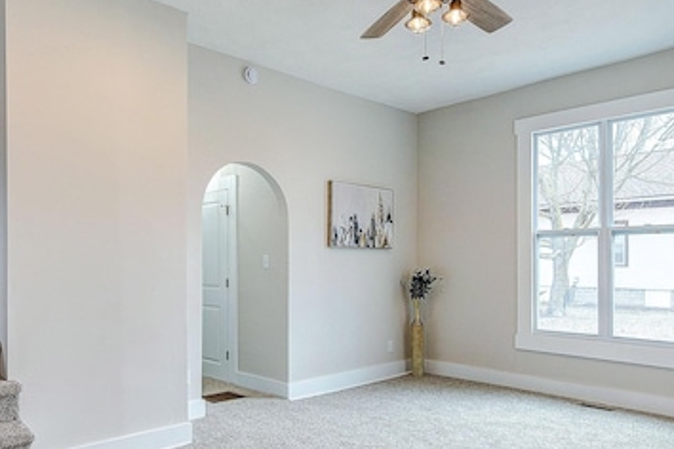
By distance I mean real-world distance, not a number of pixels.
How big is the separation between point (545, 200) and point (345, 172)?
1926mm

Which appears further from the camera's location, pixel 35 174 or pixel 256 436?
pixel 256 436

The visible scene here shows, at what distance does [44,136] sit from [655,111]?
455cm

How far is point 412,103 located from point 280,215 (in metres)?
2.01

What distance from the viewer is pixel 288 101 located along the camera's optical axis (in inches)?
193

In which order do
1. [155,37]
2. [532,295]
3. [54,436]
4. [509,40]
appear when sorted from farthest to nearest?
[532,295] → [509,40] → [155,37] → [54,436]

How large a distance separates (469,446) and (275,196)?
2.68 meters

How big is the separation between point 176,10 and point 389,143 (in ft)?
9.31

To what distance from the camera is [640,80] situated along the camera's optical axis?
4695 millimetres

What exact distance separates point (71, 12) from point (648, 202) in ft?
14.8

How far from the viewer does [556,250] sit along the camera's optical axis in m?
5.13

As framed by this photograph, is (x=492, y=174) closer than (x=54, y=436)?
No

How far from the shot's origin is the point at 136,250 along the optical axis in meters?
3.33

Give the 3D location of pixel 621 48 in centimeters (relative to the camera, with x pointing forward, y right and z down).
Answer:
(450, 224, -138)

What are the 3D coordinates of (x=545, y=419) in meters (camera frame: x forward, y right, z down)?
(4.18, 1.61, 1.53)

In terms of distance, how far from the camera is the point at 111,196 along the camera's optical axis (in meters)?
3.23

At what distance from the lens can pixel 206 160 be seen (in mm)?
4235

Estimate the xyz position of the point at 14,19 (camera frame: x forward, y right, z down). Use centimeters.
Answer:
(291, -175, -110)

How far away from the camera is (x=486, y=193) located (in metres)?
5.58

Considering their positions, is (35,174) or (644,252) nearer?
(35,174)

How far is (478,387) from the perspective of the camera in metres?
5.26

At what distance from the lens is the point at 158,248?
3444 mm

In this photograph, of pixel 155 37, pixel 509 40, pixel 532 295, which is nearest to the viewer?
pixel 155 37
